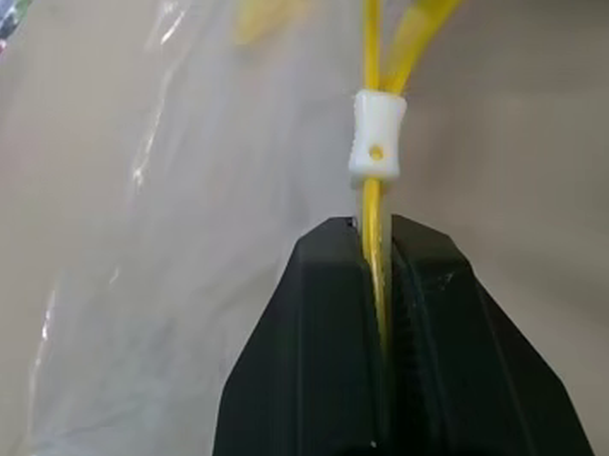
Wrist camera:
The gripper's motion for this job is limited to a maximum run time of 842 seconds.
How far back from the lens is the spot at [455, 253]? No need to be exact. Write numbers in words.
Eight centimetres.

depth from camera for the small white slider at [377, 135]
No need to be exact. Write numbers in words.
Ten centimetres.

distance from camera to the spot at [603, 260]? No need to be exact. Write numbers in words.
Nine centimetres.

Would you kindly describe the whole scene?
A black two-jaw gripper reaches up from the bottom of the photo, holding thin yellow cord between its jaws. The cord passes through a small white piece and splits into two strands above it. Clear plastic lies over the plain surface on the left, and some of the background is blurry.

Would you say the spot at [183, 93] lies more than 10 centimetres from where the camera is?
Yes.

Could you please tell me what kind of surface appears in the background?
A plain beige-grey surface

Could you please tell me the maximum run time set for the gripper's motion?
The maximum run time is 842 seconds.

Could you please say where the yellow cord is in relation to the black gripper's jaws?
The lower part of the yellow cord is between the black gripper's two jaws.

